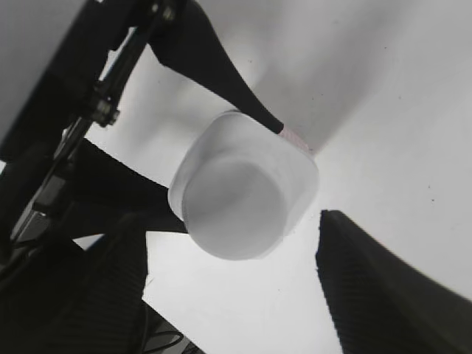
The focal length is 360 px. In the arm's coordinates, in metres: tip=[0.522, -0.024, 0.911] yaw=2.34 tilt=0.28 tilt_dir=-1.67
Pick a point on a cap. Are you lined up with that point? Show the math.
Cap: pixel (234, 208)
Going straight down, the gripper lands at: (240, 223)
Offset right in the picture ≈ -0.002 m
Offset up in the picture ≈ 0.006 m
Picture right, in the arm's axes = (cos(yaw), sin(yaw)) = (cos(2.34), sin(2.34)) = (-0.696, 0.718)
Picture up, in the arm's axes = (-sin(yaw), cos(yaw)) = (-0.718, -0.696)
Move = offset right × picture right + offset up × picture up = -0.002 × (-0.696, 0.718) + 0.006 × (-0.718, -0.696) = (-0.003, -0.006) m
Goal = tip + move = (0.522, -0.024) + (-0.003, -0.006) = (0.519, -0.030) m
Length of the move = √((-0.003)² + (-0.006)²) = 0.007 m
Lined up (within 0.02 m)? 0.007 < 0.02, so yes
